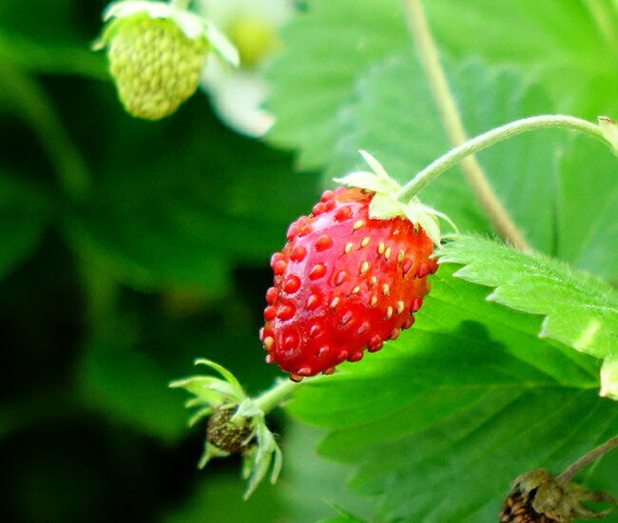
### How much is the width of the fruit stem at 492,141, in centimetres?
0.1 cm wide.

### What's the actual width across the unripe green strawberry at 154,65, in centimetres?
My estimate is 1.0 cm.

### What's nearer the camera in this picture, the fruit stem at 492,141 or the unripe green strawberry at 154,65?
The fruit stem, by the look of it.

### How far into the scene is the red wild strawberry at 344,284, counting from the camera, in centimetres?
Roughly 12.3 cm.

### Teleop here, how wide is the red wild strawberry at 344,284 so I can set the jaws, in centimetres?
Looks like 1.2 cm.

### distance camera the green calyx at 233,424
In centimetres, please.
It's 12.9 cm away.

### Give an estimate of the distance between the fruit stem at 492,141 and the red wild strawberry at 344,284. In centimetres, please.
Somewhere around 1.7 cm.

